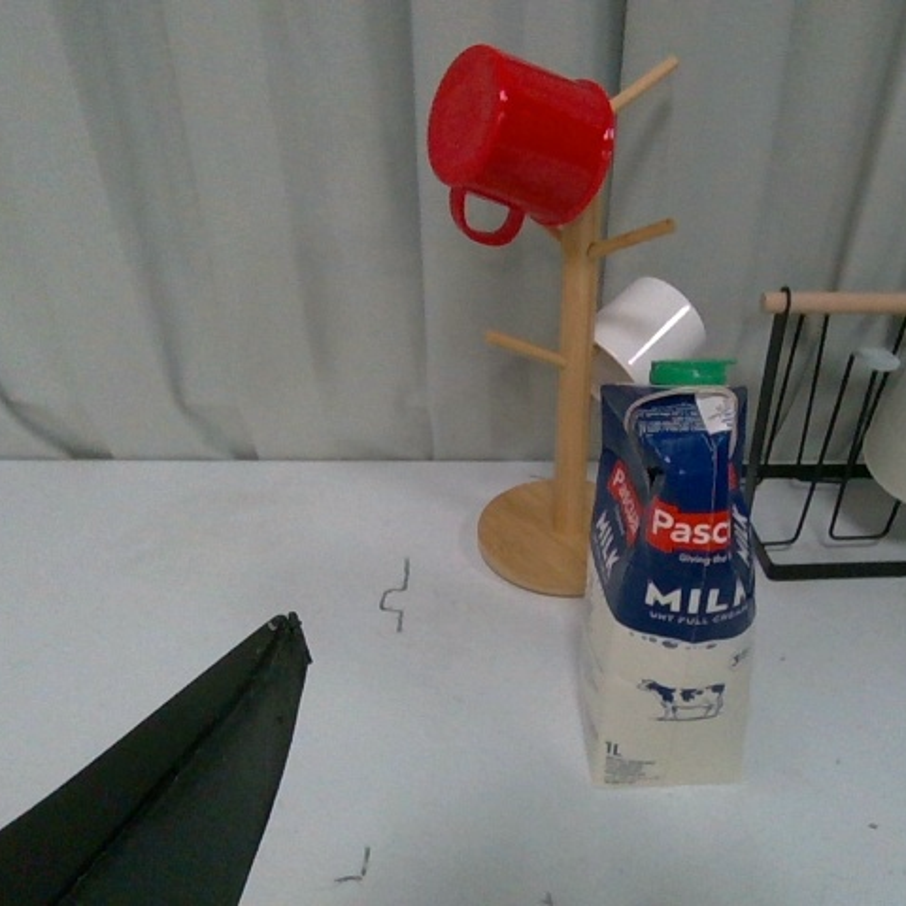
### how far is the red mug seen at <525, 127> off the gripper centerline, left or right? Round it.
0.01 m left

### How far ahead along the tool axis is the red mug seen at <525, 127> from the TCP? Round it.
0.30 m

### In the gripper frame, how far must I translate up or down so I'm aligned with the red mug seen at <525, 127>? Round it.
0.03 m up

